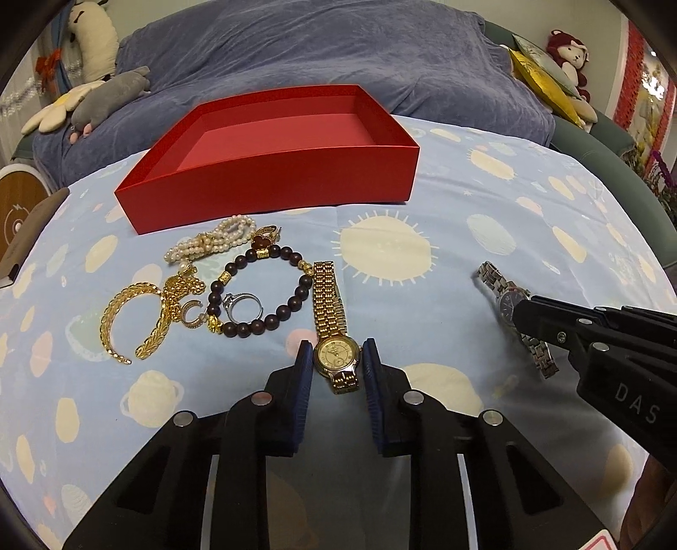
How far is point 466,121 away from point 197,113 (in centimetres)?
82.2

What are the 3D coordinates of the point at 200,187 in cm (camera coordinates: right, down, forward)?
(-10.0, -7.0, 16.0)

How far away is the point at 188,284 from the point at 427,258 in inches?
6.14

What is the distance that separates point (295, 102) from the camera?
30.7cm

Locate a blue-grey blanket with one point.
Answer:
(339, 55)

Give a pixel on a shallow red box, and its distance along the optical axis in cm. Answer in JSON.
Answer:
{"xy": [271, 186], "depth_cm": 17.3}

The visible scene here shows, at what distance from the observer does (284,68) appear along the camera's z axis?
2.123 ft

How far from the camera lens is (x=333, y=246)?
0.558 feet

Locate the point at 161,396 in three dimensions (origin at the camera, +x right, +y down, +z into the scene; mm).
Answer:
(-94, 59, 106)

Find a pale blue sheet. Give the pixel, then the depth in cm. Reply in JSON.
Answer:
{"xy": [487, 203], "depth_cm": 21.0}

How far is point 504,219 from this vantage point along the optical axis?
199 mm

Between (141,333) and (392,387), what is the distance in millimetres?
147

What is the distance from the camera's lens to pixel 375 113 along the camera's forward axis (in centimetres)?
24.0

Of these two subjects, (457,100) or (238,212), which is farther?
(457,100)

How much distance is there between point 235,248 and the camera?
169 mm

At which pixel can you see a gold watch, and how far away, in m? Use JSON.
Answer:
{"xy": [332, 322], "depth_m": 0.134}

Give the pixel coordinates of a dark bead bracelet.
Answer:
(258, 296)

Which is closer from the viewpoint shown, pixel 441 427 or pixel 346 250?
pixel 441 427

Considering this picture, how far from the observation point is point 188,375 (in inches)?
4.53

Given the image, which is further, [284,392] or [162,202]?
[162,202]

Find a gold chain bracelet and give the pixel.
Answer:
[131, 326]

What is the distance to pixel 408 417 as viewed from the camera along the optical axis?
2.88 inches

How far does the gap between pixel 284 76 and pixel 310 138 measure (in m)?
0.58
